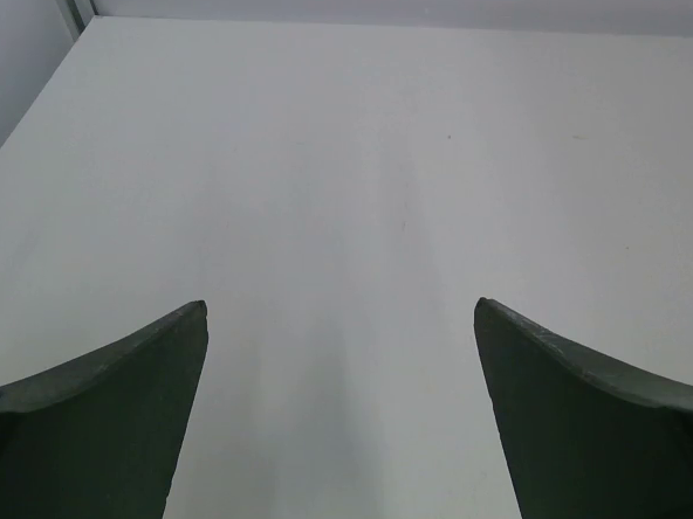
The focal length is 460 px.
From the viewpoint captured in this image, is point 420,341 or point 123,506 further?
point 420,341

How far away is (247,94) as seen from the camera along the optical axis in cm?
39.1

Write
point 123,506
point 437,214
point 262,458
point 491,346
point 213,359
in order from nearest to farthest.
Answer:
point 123,506 → point 491,346 → point 262,458 → point 213,359 → point 437,214

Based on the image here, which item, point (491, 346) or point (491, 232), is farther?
point (491, 232)

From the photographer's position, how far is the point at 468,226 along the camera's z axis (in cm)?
30.4

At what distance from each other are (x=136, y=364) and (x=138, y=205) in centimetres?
23.5

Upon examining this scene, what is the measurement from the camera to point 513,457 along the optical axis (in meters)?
0.119

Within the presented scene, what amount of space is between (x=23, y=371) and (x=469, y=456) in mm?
226

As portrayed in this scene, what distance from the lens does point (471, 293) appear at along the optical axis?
27.1cm

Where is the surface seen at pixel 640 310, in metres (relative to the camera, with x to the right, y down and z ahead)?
(0.173, 0.030, 0.267)

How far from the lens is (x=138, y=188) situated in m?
0.315

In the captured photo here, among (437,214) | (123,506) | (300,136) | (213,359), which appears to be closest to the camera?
(123,506)

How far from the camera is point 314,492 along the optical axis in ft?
0.666

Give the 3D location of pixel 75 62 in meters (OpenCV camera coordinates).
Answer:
(-0.249, -0.181, 0.412)

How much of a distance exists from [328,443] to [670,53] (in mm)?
511

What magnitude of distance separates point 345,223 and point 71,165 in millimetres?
206

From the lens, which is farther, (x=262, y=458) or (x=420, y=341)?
(x=420, y=341)

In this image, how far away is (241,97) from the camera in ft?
1.268

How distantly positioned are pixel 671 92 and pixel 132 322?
48.3 cm

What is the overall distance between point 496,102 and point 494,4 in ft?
0.503

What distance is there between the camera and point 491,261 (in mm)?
286

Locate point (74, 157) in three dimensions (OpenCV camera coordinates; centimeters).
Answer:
(-20.1, -7.6, 33.4)

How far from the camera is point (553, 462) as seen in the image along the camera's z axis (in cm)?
9.6
